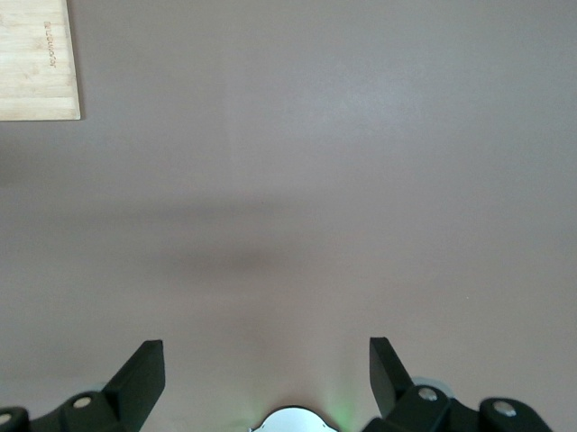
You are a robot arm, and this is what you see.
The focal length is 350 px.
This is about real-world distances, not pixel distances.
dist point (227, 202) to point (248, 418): 45.9 cm.
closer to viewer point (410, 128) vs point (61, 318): Point (410, 128).
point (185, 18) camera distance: 57.2 cm.
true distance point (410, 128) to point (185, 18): 41.9 cm.
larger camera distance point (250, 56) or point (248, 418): Point (248, 418).
